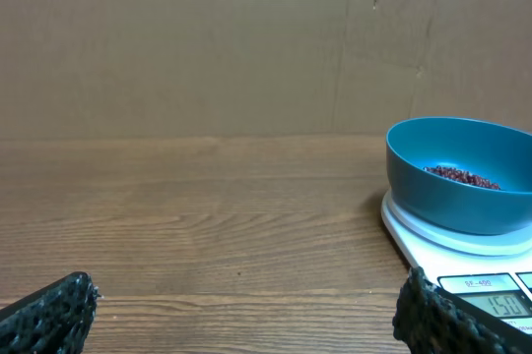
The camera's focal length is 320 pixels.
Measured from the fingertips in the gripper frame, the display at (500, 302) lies 21 cm right, 14 cm down and 12 cm forward.
